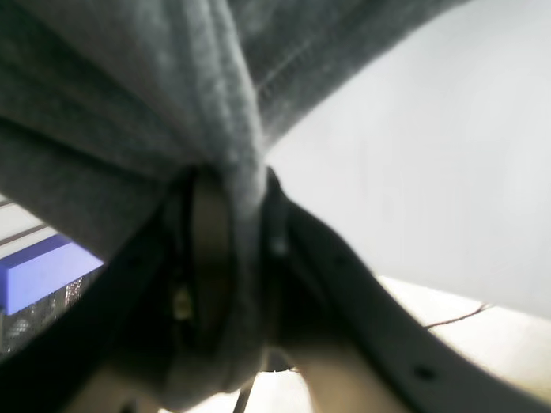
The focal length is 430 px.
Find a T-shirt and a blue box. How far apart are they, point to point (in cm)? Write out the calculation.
T-shirt: at (47, 75), depth ≈ 11.2 cm
Blue box: at (35, 273), depth ≈ 34.8 cm
Difference in the image plane ≈ 14.0 cm
Depth difference = 34.8 - 11.2 = 23.6 cm
Distance = √(difference in the image plane² + depth difference²) = √(14.0² + 23.6²) = 27.4 cm
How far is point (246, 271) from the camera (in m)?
0.095
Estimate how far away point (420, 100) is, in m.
0.126
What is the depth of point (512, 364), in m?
0.882
